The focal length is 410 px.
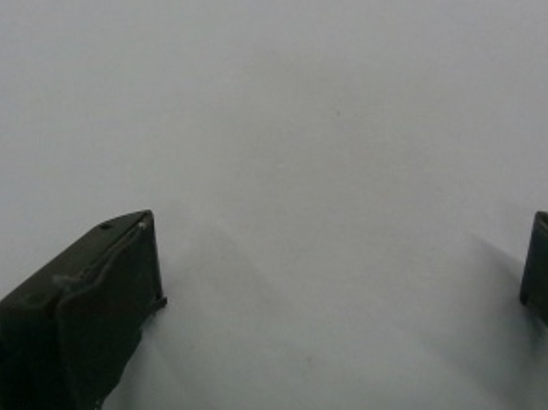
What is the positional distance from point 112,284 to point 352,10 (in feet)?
0.432

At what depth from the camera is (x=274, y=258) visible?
109mm

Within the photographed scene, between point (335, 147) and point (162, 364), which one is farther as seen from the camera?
point (335, 147)

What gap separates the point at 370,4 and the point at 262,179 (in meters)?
0.087

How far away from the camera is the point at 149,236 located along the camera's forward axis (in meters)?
0.086

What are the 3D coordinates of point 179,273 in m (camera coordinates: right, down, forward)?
(-0.025, 0.018, 0.109)

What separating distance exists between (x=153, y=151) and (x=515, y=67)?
124mm

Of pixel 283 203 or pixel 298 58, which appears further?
pixel 298 58

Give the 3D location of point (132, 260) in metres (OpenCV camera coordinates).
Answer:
(-0.027, 0.011, 0.079)

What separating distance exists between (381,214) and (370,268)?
0.053ft

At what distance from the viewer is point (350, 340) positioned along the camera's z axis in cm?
9.9

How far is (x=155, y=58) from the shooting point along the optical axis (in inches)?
5.67

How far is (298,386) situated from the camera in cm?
9.5

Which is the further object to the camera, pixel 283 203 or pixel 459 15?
pixel 459 15

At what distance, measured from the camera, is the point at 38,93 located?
13.9cm

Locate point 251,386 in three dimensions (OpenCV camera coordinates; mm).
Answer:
(-5, 43, 96)

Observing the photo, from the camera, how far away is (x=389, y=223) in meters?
0.111

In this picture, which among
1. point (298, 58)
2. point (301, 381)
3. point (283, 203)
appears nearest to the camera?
point (301, 381)

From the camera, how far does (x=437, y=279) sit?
104 millimetres

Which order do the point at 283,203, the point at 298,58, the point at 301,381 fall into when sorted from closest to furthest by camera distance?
the point at 301,381
the point at 283,203
the point at 298,58

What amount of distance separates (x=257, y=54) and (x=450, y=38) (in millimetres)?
71

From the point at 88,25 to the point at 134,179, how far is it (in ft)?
0.235

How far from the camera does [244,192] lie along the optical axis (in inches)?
4.65
